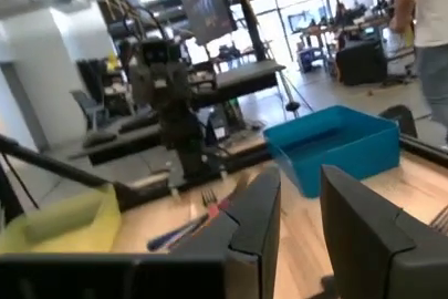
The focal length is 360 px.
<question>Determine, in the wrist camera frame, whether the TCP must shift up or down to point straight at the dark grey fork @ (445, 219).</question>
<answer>down</answer>
